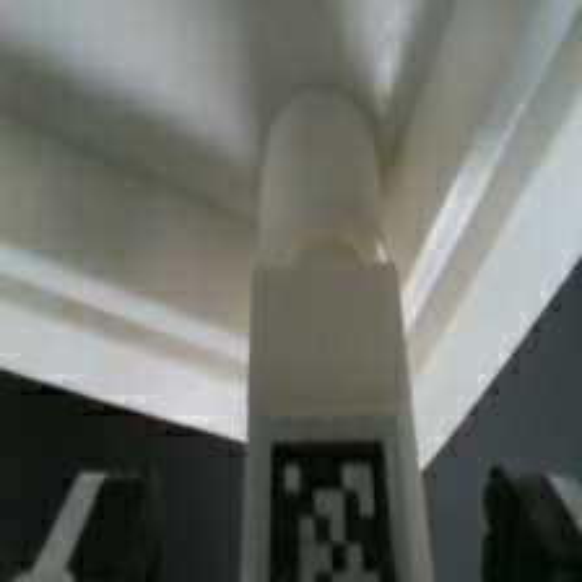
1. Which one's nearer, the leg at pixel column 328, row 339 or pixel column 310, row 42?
The leg at pixel column 328, row 339.
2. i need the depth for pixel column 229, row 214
14 centimetres.
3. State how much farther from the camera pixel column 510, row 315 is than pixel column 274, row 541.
5 centimetres.
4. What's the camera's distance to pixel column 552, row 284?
10 centimetres.
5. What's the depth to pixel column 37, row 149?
12 centimetres.
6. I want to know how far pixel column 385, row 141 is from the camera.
12 centimetres.
